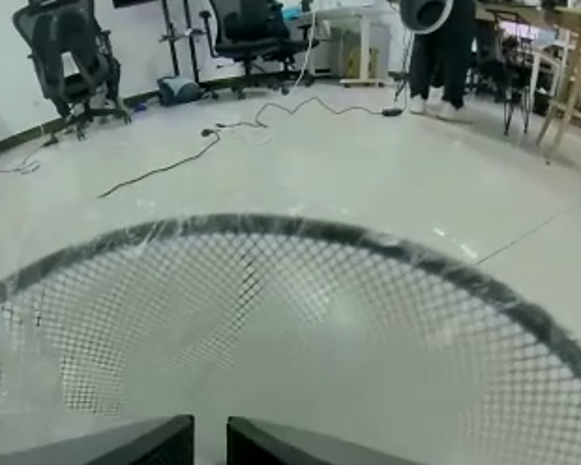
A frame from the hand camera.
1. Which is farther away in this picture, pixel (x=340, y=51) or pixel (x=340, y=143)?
pixel (x=340, y=51)
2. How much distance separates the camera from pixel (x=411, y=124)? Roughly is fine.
1.5 metres
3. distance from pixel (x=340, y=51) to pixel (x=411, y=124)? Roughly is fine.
2.5 metres
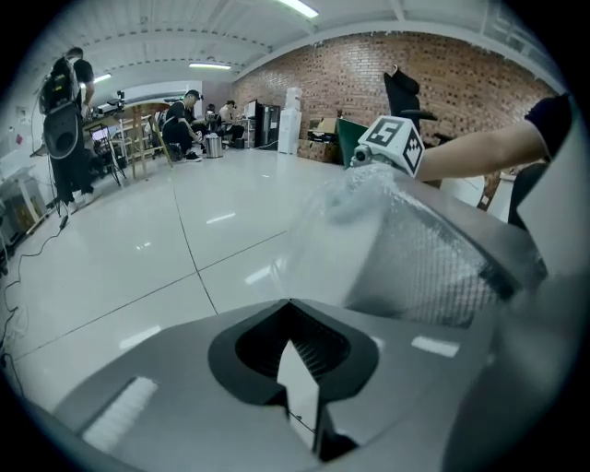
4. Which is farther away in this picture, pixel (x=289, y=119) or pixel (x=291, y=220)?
pixel (x=289, y=119)
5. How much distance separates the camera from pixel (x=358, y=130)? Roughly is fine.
1.3 metres
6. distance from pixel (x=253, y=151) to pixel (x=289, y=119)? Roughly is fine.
0.9 metres
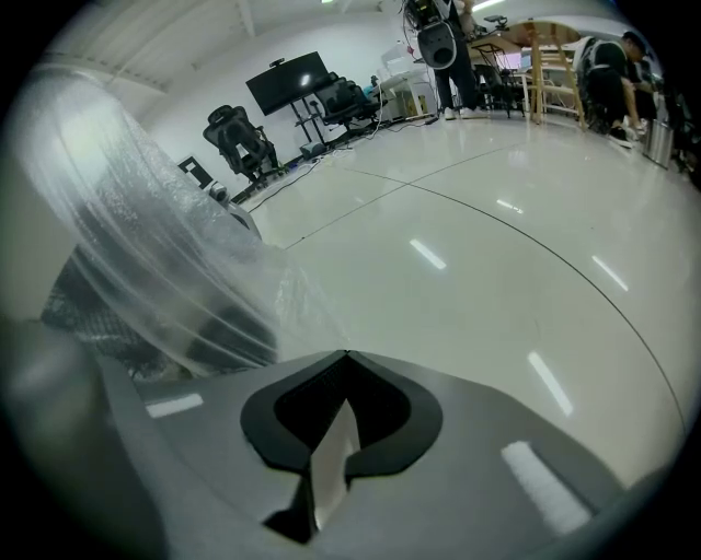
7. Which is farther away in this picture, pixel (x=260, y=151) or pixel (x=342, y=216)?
pixel (x=260, y=151)
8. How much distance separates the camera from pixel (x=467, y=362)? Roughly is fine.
0.1 metres
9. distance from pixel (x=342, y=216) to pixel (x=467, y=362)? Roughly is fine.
0.3 metres
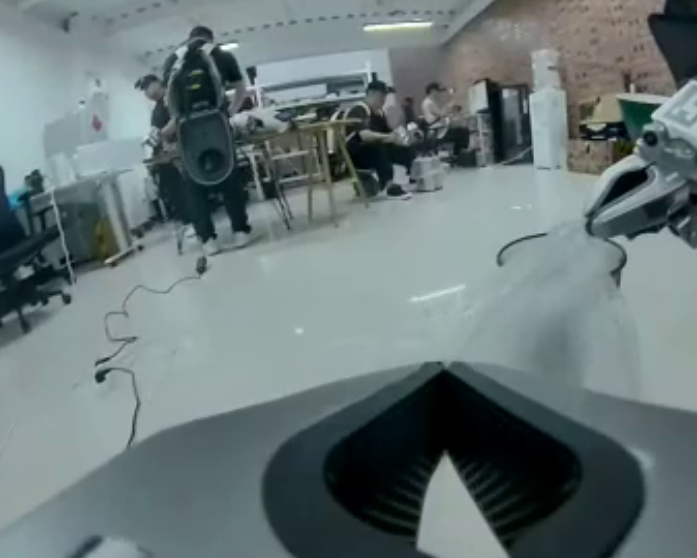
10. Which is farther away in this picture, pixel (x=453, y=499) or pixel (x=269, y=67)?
pixel (x=269, y=67)
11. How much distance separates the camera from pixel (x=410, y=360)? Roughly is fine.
0.8 metres
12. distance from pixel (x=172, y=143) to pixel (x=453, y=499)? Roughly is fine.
2.5 metres
